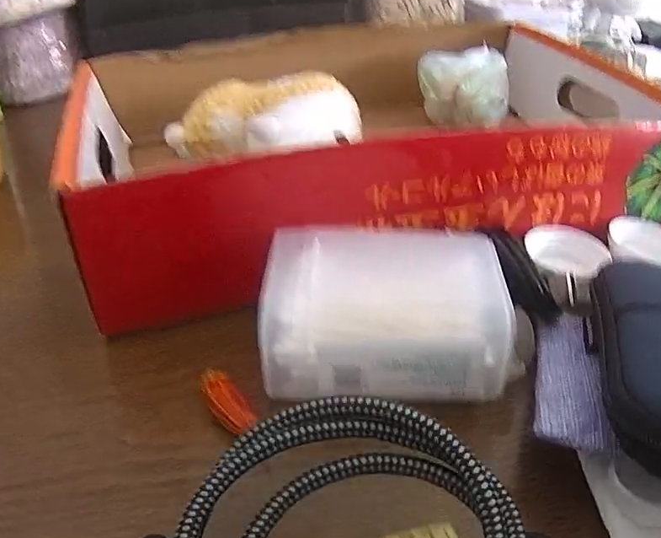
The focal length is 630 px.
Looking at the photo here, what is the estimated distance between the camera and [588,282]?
257mm

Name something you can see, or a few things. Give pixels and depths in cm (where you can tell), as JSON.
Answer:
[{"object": "coiled braided cable", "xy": [351, 502]}, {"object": "plush toy", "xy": [267, 110]}, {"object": "clear plastic box", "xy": [385, 312]}, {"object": "red cardboard box", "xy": [351, 198], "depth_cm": 24.8}]

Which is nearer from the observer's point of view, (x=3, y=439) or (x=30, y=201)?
(x=3, y=439)

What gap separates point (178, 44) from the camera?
23.06 inches

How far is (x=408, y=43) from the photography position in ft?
1.486

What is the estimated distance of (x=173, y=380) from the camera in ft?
0.761

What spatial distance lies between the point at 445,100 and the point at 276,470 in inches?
11.71

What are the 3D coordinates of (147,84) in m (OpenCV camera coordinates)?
(-0.125, -0.131, 0.411)

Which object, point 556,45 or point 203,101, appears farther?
point 556,45

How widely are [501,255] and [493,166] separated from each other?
1.87 inches

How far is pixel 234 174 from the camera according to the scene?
227mm

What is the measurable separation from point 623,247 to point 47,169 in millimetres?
377

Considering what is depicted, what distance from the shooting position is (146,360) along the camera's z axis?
0.795 ft

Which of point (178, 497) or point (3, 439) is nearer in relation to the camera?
point (178, 497)

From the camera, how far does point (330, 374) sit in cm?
20.2

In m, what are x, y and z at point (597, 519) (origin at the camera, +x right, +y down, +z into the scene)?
(0.084, 0.075, 0.172)

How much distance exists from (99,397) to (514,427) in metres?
0.154

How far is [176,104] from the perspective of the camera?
42.5 cm
